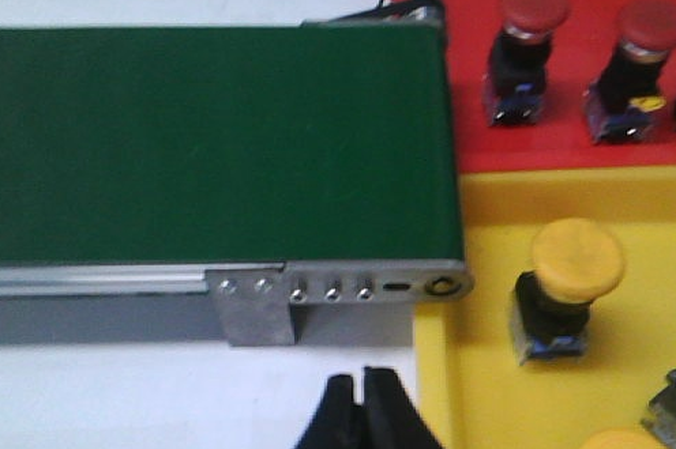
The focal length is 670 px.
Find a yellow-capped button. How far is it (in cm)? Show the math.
Pixel: (577, 257)
Edge pixels: (537, 278), (616, 239)
Size in pixels = sqrt((616 - 537)^2 + (278 - 239)^2) = 88 px
True size ≈ 3.8 cm
Depth = focal length * true size / size in pixels = 670 * 3.8 / 88 = 28.9 cm
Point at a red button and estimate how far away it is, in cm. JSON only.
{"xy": [653, 25], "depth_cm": 34.9}
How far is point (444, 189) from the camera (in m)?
0.305
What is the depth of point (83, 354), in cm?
33.7
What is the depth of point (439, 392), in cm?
29.2
